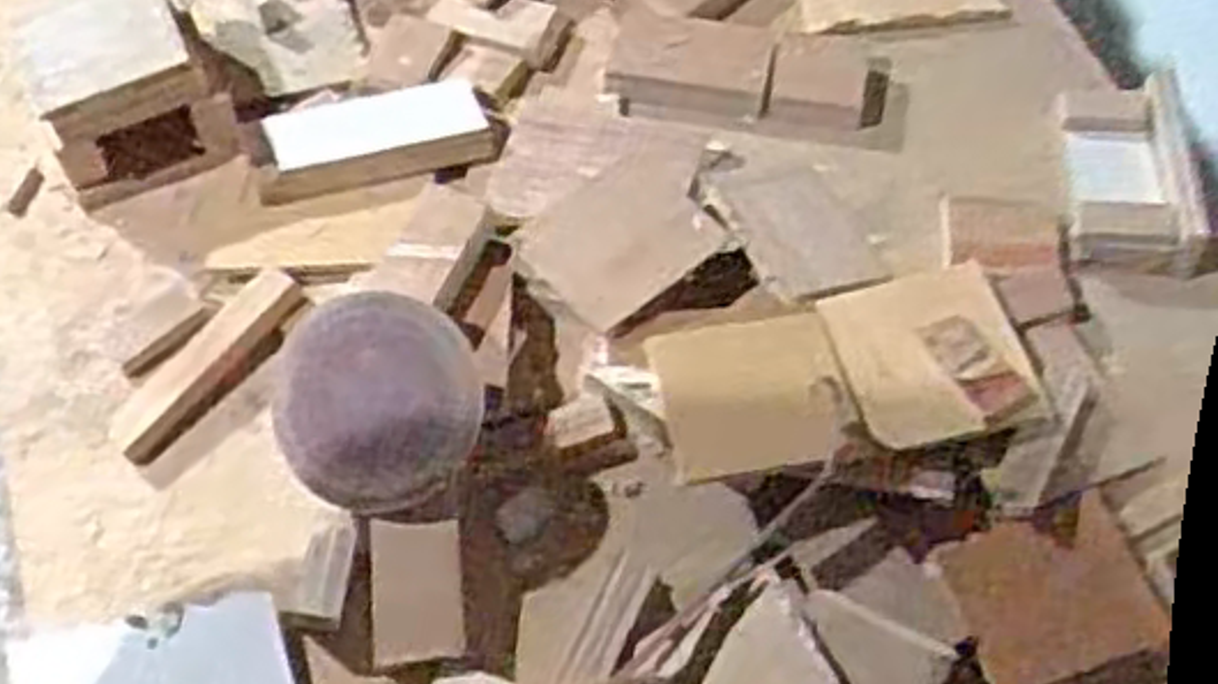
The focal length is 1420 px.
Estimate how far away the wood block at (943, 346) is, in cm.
56.5
